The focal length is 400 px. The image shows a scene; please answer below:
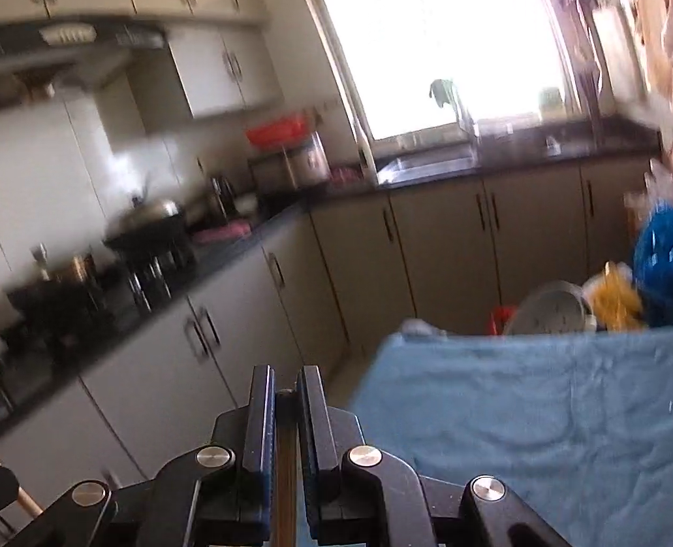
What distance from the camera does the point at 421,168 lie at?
1.550 metres

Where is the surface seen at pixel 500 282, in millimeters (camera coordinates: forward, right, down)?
(1456, 638, 35)

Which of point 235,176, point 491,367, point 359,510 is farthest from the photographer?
point 235,176

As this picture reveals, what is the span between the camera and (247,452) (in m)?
0.078

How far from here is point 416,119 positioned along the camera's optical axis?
6.358 ft

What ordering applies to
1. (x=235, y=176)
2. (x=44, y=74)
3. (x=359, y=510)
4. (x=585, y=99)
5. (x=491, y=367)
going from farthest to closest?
1. (x=235, y=176)
2. (x=585, y=99)
3. (x=44, y=74)
4. (x=491, y=367)
5. (x=359, y=510)

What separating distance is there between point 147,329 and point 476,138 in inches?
54.67

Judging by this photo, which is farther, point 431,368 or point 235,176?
point 235,176

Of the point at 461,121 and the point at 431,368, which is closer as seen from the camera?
the point at 431,368

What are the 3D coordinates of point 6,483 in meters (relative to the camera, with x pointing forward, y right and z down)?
(0.108, -0.135, 0.092)

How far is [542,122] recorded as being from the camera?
5.237ft

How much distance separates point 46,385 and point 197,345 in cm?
45.8

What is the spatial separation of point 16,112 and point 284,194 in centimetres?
114.5

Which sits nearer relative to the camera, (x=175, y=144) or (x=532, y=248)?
(x=532, y=248)

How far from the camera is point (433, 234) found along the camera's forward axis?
1.487 m

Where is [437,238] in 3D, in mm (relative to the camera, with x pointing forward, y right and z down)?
(1489, 384, -130)

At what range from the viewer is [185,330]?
3.362 ft

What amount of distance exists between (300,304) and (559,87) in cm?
157.4

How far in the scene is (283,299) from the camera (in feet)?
4.758

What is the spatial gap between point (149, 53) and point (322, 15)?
3.459ft

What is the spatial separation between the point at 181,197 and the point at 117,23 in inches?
36.12

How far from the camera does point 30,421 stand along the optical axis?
59.7 centimetres

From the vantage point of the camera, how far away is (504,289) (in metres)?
1.458
